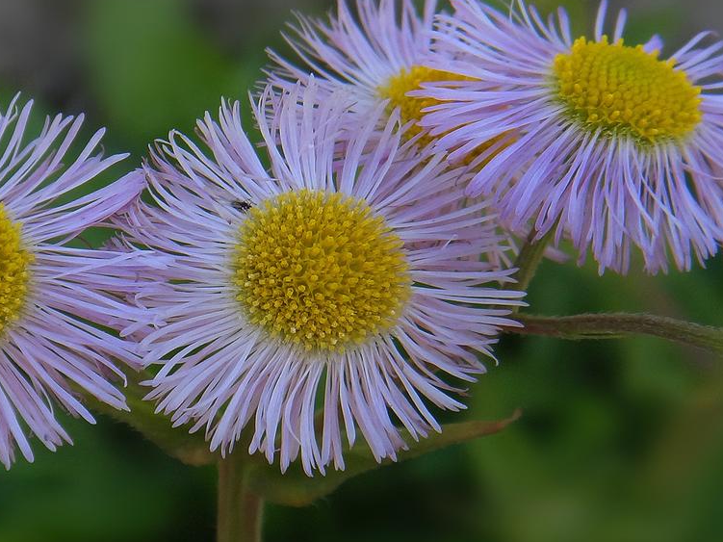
Question: What would you say the width of the yellow disc floret at x=320, y=271 is?
Answer: 1.0 cm

Question: To grasp the daisy flower at x=313, y=281, what opening width is needed?
Answer: 2.2 cm

